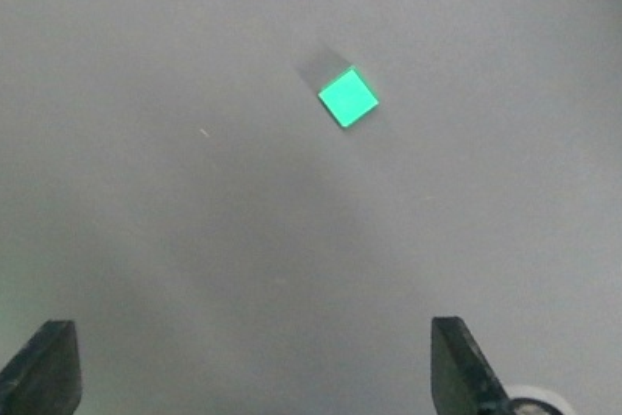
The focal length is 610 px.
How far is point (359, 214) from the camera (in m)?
0.557
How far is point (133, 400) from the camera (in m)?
0.622
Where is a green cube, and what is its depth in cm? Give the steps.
Location: (346, 95)
Endpoints: (335, 80), (362, 116)
Size in the image = √((362 - 335)² + (116 - 80)²) = 45 px
Actual size ≈ 4.0 cm
Depth = focal length · actual size / size in the image = 610 · 4.0 / 45 = 54.2 cm
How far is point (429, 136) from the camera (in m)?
0.536
